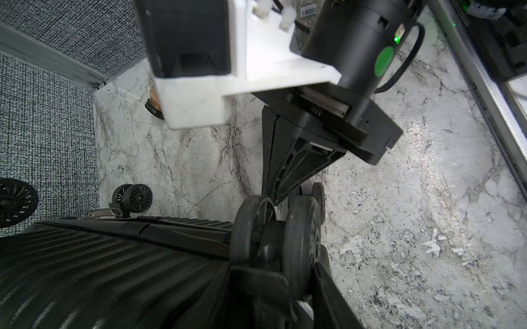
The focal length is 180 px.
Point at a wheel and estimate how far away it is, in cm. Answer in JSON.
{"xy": [255, 214], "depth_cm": 8.9}
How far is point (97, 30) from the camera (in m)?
0.41
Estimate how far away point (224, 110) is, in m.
0.08
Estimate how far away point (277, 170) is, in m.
0.13
